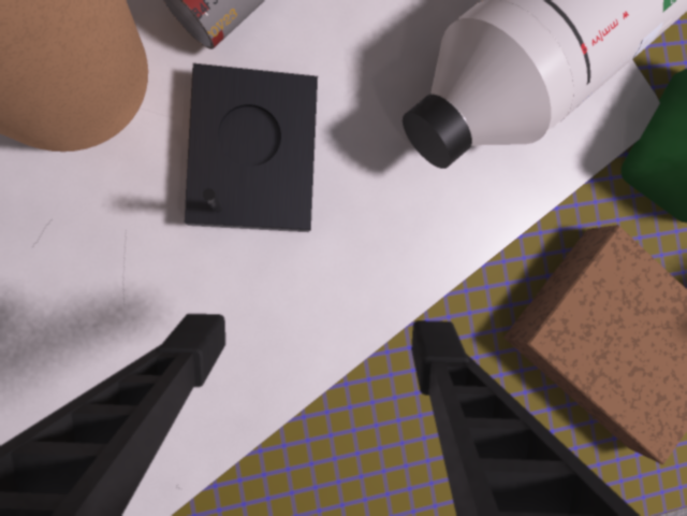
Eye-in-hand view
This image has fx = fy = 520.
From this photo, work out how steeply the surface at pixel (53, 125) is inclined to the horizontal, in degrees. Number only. 87
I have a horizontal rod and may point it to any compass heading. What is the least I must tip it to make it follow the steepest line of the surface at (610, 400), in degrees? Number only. 0
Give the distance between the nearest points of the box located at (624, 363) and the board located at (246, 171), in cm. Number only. 11.4
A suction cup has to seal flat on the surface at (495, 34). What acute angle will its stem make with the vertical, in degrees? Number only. 45
